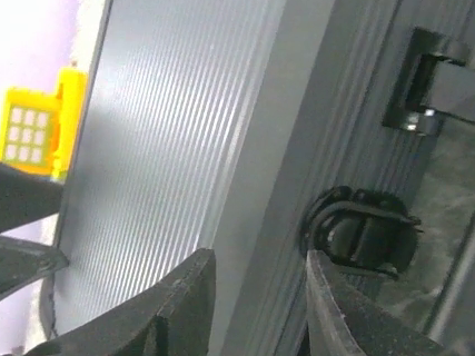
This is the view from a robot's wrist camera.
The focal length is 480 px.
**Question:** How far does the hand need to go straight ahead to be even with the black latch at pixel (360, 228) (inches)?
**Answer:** About 1.0 inches, forward only.

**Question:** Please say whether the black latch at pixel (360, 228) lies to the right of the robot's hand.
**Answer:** yes

